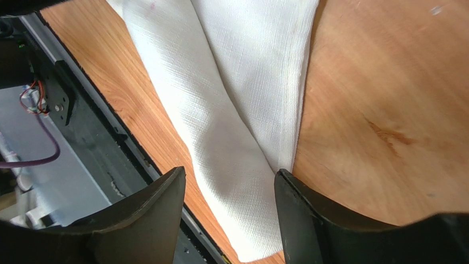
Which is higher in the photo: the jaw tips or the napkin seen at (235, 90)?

The napkin seen at (235, 90)

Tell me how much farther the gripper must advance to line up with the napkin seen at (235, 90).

6.4 cm

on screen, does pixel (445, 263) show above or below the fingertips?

Below

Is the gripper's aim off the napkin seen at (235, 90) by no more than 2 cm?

Yes

